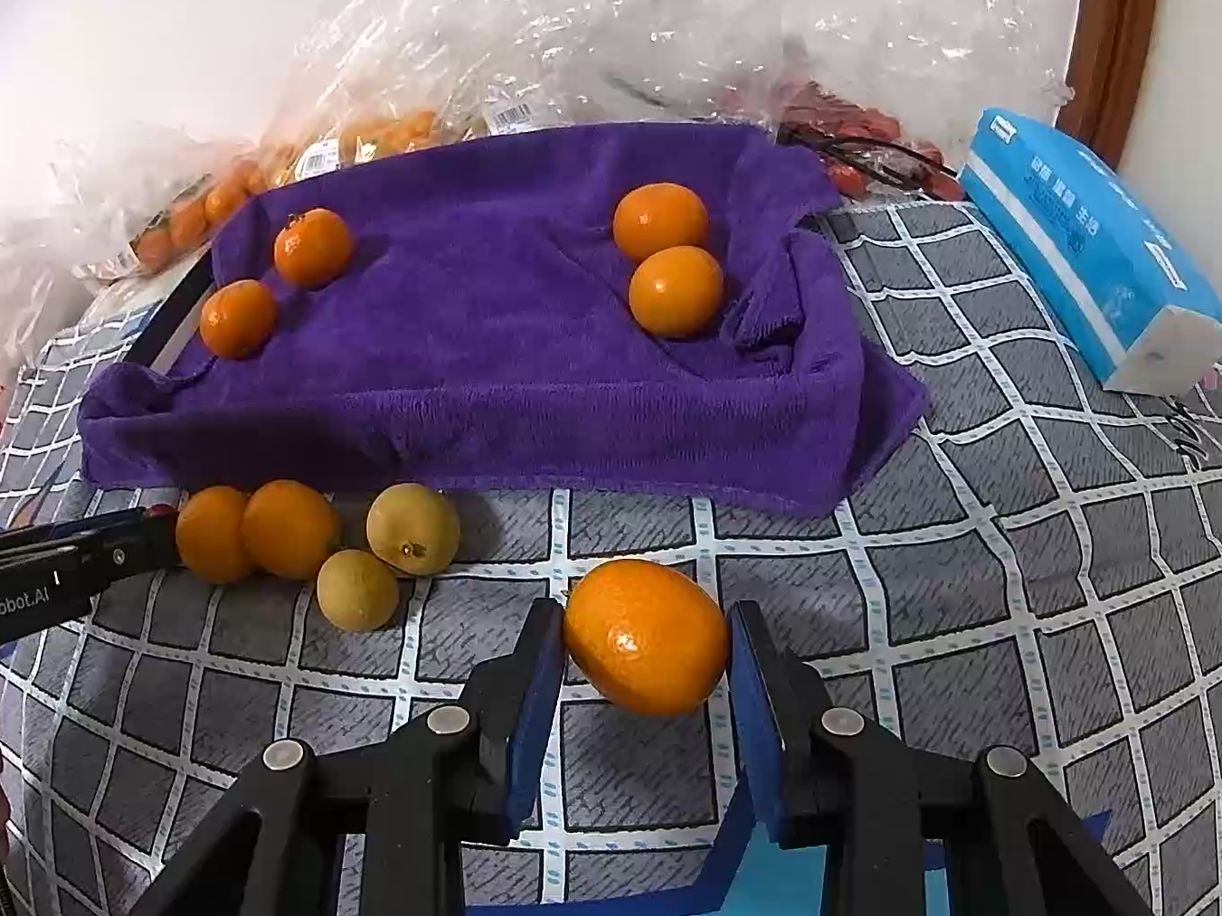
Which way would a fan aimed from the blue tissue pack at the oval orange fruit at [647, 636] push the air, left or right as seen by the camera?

Left.

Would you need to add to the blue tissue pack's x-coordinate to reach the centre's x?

No.

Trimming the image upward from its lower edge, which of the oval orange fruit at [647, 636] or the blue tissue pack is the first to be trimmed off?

The oval orange fruit.

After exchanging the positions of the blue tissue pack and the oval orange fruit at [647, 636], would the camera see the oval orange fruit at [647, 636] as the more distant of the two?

Yes.

